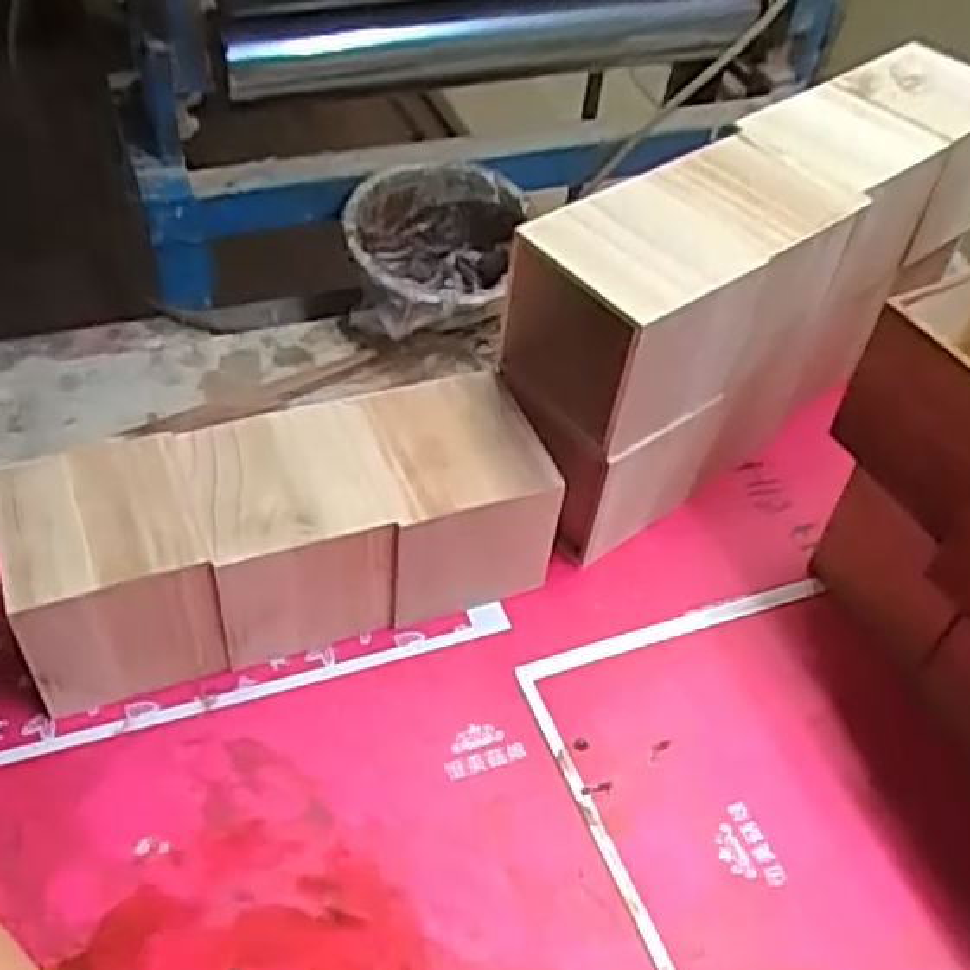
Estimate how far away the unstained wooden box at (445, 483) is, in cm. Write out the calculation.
Edges: (445, 377), (488, 603)
Physical size ≈ 17.8 cm
Apparent size = √((488 - 445)² + (603 - 377)²) = 230 px
Focal length ≈ 1040 px
Depth = focal length × physical size / apparent size = 1040 × 17.8 / 230 = 80.5 cm
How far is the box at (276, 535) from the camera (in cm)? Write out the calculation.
Edges: (278, 410), (331, 645)
Physical size ≈ 17.6 cm
Apparent size = √((331 - 278)² + (645 - 410)²) = 241 px
Depth = focal length × physical size / apparent size = 1040 × 17.6 / 241 = 76.0 cm
